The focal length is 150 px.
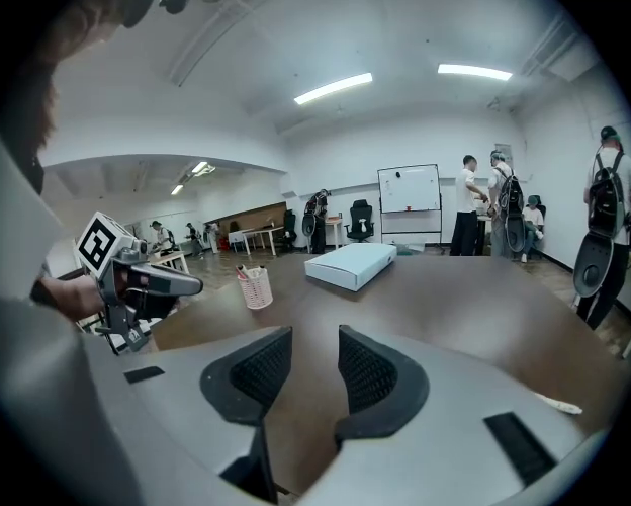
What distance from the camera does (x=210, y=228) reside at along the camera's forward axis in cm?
516.1

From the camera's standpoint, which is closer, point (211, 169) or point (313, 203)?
point (313, 203)

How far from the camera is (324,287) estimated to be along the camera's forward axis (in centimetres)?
50.2

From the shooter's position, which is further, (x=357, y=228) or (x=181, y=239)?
(x=181, y=239)

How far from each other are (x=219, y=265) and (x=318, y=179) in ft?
11.24

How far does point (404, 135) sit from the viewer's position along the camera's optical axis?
244.0 centimetres

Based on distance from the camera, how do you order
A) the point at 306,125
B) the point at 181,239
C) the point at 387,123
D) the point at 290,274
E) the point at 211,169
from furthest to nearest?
the point at 181,239
the point at 211,169
the point at 306,125
the point at 387,123
the point at 290,274

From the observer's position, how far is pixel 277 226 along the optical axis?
4.46 metres

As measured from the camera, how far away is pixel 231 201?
205.49 inches

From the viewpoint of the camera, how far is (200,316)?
0.40m

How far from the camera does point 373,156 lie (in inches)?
113.27

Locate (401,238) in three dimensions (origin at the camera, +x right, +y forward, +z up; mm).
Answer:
(1867, 3039, 314)

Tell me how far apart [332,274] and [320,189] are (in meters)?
3.54

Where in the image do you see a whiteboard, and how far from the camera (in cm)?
(409, 188), 264.2 cm

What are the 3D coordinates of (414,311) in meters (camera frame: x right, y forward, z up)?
(0.238, 0.320, -0.141)

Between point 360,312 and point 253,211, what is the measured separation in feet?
17.74

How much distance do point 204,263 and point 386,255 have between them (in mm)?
5184

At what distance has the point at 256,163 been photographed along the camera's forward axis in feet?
8.95
